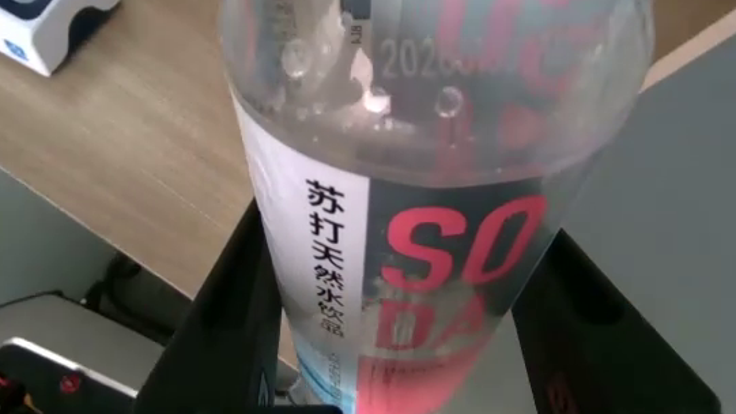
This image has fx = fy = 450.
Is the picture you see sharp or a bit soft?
A bit soft and grainy.
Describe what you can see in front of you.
A clear plastic bottle with a white, dark and pinkish-red label fills the middle of the view, between two black gripper fingers. Behind it is a light brown wooden surface, with a white and dark blue object partly visible at the top left. Gray areas and some dark items show around the lower left and right.
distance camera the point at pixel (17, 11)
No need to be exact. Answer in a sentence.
It's about 0.34 m away.
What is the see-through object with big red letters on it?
It is a clear plastic bottle labeled as a soda water drink.
